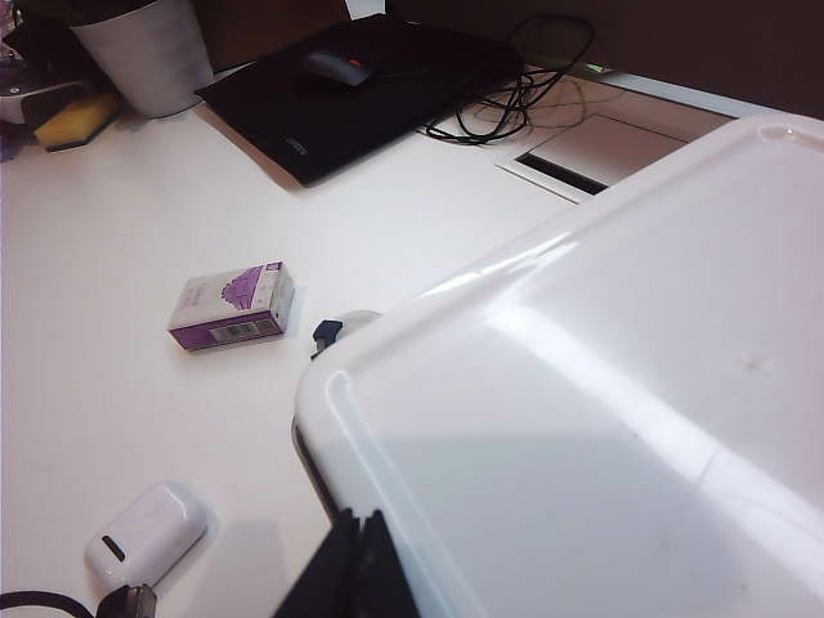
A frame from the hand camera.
Measured against the claw, the white-and-purple box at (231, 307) lies left.
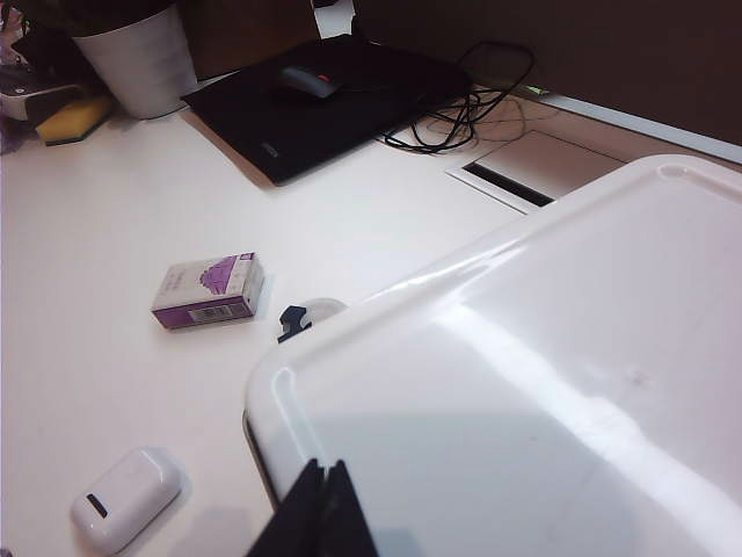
Measured against the claw, the white-and-purple box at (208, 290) lies left.
